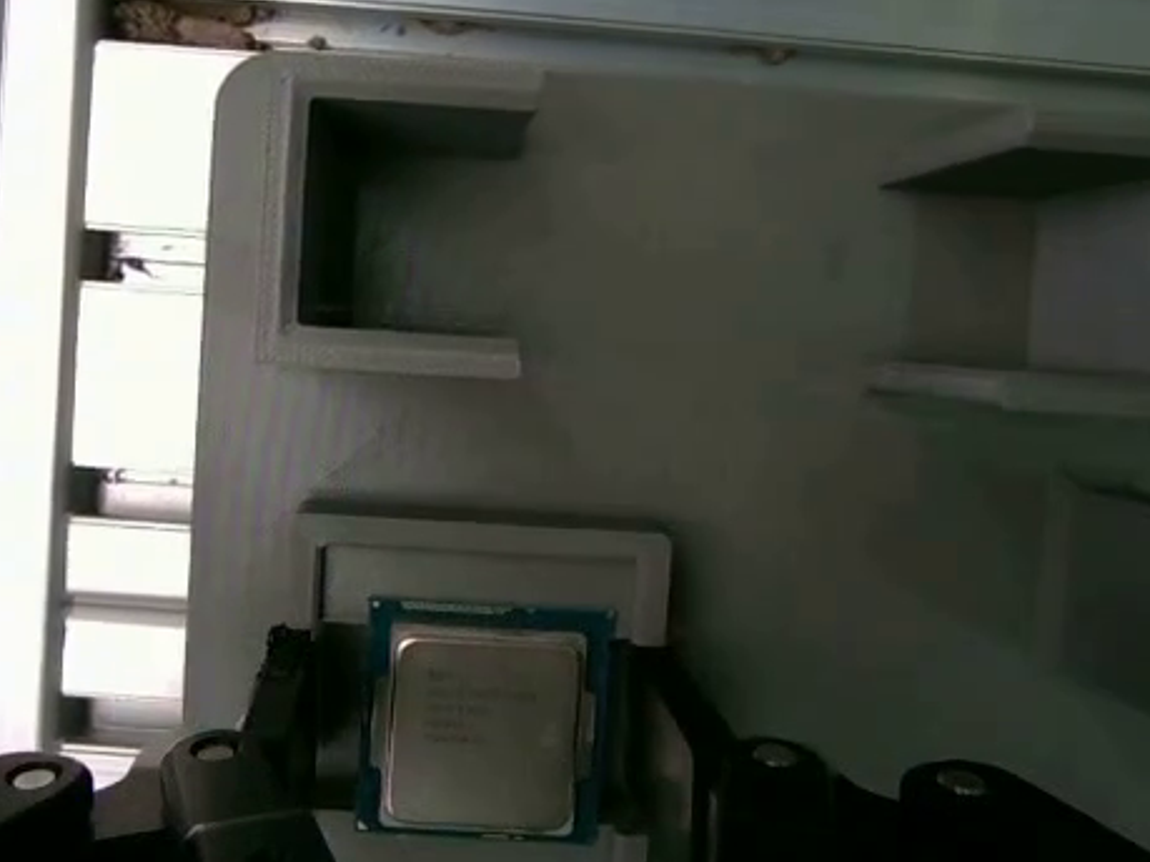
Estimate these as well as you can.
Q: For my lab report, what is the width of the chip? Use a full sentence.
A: Measured across, the chip comes to 3.6 centimetres.
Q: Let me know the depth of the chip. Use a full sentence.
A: From where the picture was taken, the chip is about 15.0 centimetres away.
